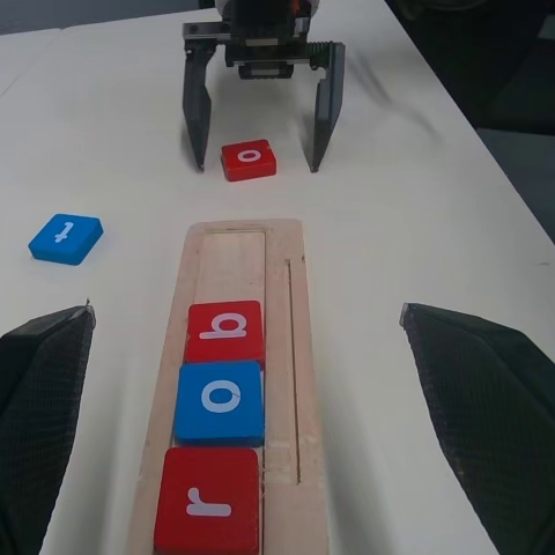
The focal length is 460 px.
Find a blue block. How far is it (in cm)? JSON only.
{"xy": [219, 413], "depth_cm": 13.4}
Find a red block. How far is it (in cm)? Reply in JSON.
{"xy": [208, 497], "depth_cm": 11.4}
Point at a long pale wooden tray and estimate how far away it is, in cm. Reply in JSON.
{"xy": [234, 260], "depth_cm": 18.6}
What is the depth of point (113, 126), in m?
0.348
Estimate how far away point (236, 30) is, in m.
0.262
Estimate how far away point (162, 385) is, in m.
0.150
